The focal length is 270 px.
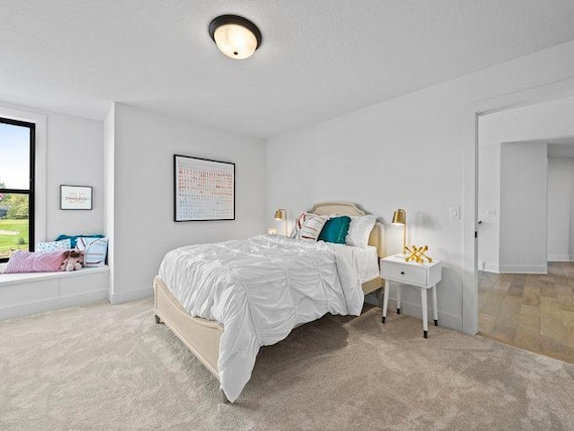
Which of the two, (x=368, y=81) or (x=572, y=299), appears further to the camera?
(x=572, y=299)

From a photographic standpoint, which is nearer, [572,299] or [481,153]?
[572,299]

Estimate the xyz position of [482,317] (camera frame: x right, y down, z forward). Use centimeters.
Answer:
(206, 107, 282)

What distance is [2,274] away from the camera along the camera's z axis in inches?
127

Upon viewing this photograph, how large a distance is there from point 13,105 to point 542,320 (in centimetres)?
638

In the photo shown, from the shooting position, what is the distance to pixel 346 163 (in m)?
3.58

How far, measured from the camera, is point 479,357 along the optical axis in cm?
207

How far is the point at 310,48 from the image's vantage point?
217 centimetres

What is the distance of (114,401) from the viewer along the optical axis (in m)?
1.71

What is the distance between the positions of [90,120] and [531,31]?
496 centimetres

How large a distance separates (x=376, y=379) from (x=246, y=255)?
133 centimetres

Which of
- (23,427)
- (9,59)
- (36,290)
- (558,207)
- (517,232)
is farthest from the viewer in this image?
(558,207)

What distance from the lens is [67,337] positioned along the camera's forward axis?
253cm

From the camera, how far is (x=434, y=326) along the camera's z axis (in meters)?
2.63

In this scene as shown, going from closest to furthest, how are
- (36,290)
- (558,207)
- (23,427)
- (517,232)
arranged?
(23,427) → (36,290) → (517,232) → (558,207)

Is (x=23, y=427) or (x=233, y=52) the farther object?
(x=233, y=52)

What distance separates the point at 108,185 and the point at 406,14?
3.66m

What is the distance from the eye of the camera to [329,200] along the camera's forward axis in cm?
379

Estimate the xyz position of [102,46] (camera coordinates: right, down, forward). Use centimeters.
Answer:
(-143, -131, 219)

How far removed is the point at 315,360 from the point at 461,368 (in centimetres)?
105

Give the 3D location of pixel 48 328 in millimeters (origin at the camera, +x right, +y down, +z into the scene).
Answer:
(-2275, 1082, 2721)

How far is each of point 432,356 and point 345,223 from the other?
1.53 m

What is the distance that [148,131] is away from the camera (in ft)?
11.8
